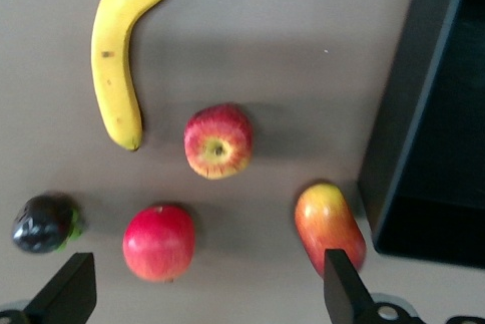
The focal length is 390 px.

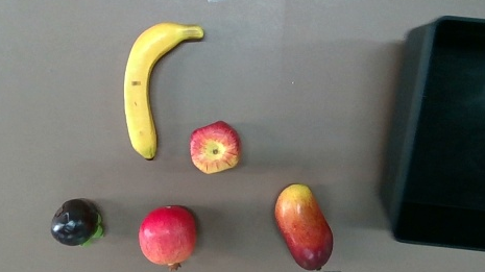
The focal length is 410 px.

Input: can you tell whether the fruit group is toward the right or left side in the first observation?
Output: right
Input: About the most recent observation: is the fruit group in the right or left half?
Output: left
